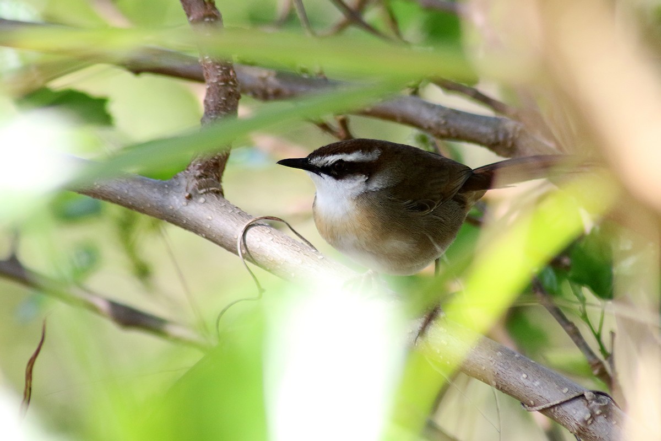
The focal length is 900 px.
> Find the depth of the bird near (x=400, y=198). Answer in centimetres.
Maybe 42.3 centimetres.
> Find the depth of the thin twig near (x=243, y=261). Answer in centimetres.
Maybe 30.9 centimetres.
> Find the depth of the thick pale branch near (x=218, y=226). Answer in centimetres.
Maybe 32.4 centimetres.
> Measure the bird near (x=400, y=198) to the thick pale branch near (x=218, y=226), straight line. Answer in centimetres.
The distance is about 12.3 centimetres.
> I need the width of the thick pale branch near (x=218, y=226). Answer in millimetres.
Somewhere near 15 millimetres.
